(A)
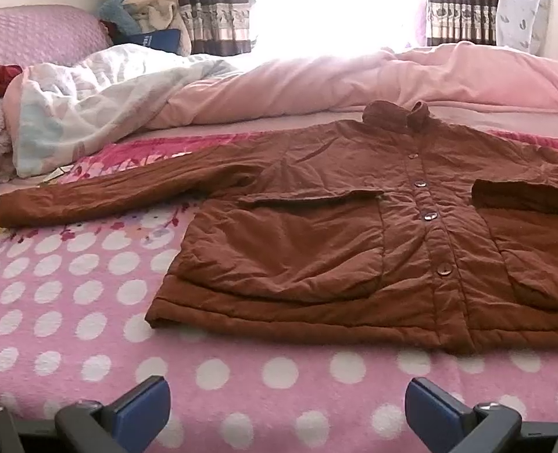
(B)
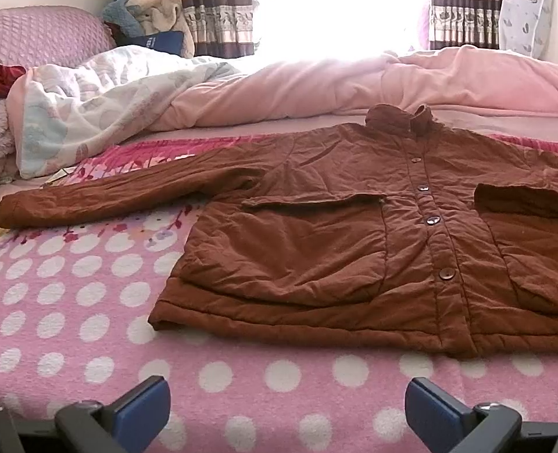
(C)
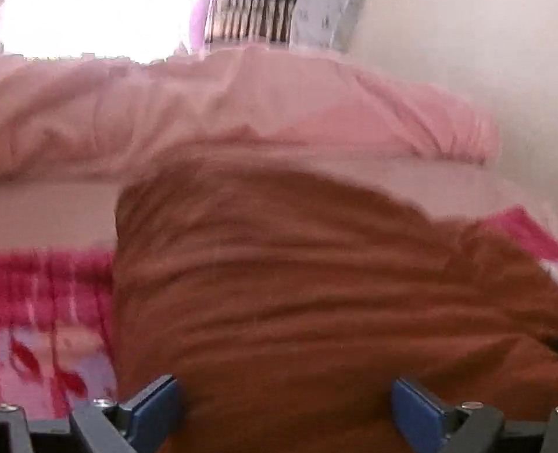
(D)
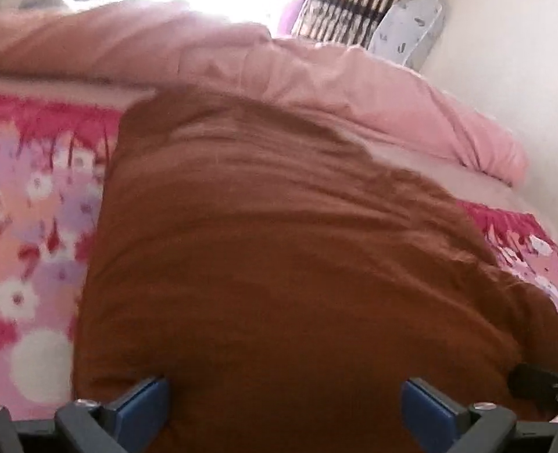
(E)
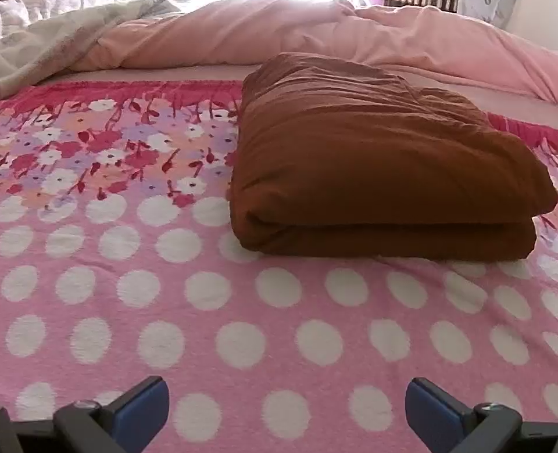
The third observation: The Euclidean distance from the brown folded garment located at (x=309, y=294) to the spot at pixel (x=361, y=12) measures 227.0 cm.
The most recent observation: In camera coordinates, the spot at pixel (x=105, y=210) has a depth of 40.8 cm.
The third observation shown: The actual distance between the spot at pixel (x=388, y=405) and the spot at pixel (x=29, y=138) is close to 55.5 cm.
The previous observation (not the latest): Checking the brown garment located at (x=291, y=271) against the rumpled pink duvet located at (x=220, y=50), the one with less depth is the brown garment.
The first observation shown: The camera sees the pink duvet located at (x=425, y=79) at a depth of 108.1 cm.
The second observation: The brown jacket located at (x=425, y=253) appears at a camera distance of 44.7 cm.
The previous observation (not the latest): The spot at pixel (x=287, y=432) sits 14.3 cm from the camera.
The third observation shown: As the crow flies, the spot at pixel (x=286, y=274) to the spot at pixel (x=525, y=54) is 144.4 cm.
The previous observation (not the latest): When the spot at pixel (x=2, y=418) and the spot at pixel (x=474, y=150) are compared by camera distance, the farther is the spot at pixel (x=474, y=150).
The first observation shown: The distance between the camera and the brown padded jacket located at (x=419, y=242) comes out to 45.7 cm.
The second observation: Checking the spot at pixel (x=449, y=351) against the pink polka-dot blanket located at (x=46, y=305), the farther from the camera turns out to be the pink polka-dot blanket located at (x=46, y=305).
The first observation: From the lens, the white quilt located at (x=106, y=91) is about 107.8 cm away.
